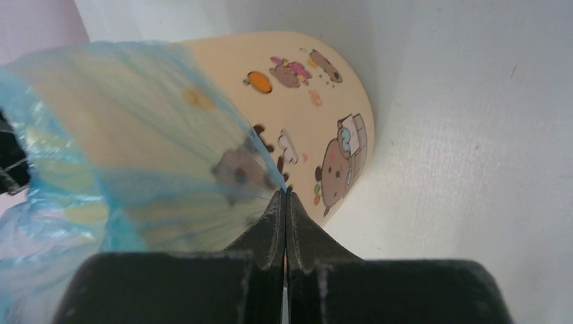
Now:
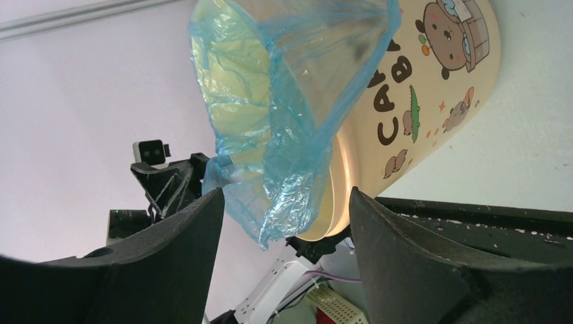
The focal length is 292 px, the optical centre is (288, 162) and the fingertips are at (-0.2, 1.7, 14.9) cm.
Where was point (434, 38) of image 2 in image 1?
[326, 184]
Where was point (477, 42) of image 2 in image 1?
[356, 169]
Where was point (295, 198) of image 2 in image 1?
out of view
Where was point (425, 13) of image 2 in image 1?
[325, 156]
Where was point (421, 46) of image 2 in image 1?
[314, 197]
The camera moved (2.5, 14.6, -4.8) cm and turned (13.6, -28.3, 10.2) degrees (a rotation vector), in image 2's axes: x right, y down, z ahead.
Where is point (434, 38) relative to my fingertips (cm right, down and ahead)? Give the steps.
In image 1: (326, 184)
Lens distortion: small
Corrected for the turn = (326, 184) rotated by (-13.6, 28.3, -10.2) degrees = (517, 246)
Shift in y = 246 - 38 = 208 px
Pixels from centre = 246 - 162 = 84 px
Depth = (focal length * move down - pixels from centre * move ahead) / shift = (292 * 14.6 - 84 * (-4.8)) / 208 = (4263.2 - (-403.2)) / 208 = 4666.4 / 208 = 22.4 cm
Right of the camera = (x - centre x) * depth / focal length = (434 - 288) * 22.4 / 292 = 11.2 cm
Down from the camera = (y - centre y) * depth / focal length = (38 - 162) * 22.4 / 292 = -9.5 cm
From the fingertips = (right, down, depth) - fingertips = (11.2, -9.5, 22.4) - (-0.2, 1.7, 14.9) = (11.4, -11.2, 7.5) cm
Between the fingers? no
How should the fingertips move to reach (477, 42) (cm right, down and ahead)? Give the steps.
In image 1: (356, 169)
Lens distortion: small
Corrected for the turn = (356, 169) rotated by (-13.6, 28.3, -10.2) degrees = (560, 222)
Shift in y = 222 - 42 = 180 px
Pixels from centre = 222 - 162 = 60 px
Depth = (focal length * move down - pixels from centre * move ahead) / shift = (292 * 14.6 - 60 * (-4.8)) / 180 = (4263.2 - (-288)) / 180 = 4551.2 / 180 = 25.3 cm
Right of the camera: about 16.5 cm
Down from the camera: about -10.5 cm
From the fingertips = (right, down, depth) - fingertips = (16.5, -10.5, 25.3) - (-0.2, 1.7, 14.9) = (16.7, -12.2, 10.4) cm
Between the fingers? no
